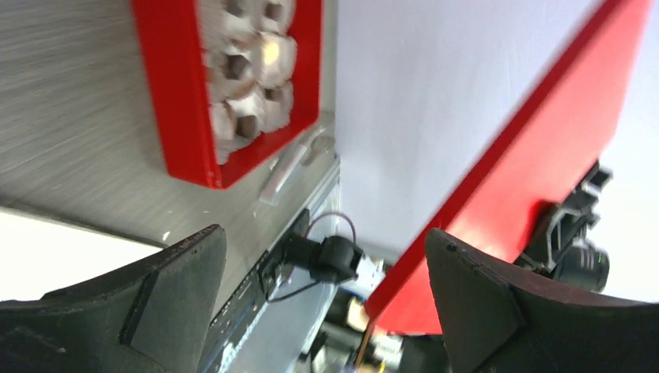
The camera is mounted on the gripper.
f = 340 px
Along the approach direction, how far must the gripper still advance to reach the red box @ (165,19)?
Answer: 0.185 m
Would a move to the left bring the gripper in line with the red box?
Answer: Yep
